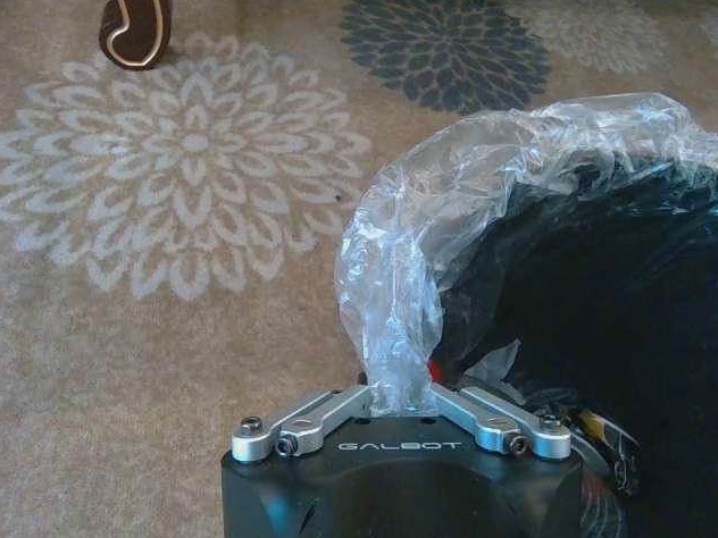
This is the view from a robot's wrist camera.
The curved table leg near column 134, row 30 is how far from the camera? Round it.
58 centimetres.

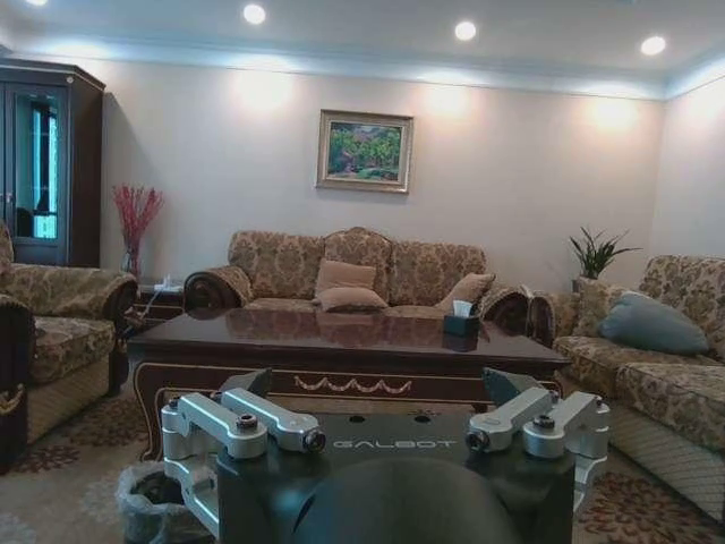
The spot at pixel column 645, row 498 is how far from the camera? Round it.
170 centimetres.

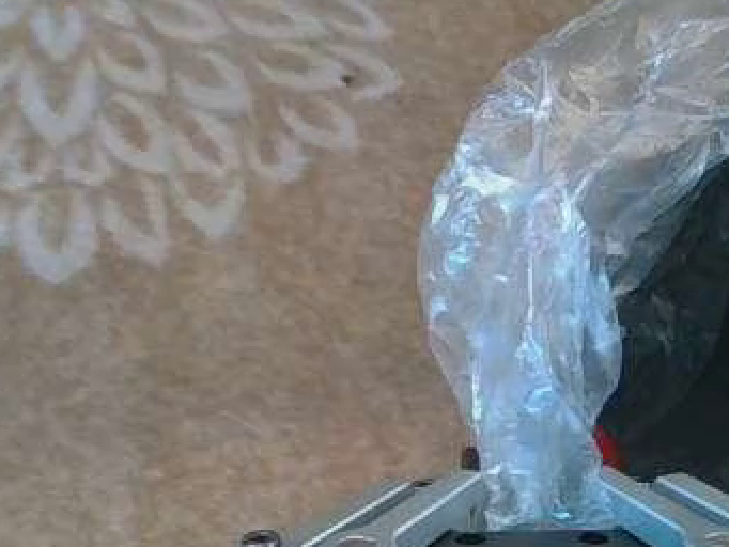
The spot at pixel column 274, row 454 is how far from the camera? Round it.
44 centimetres.

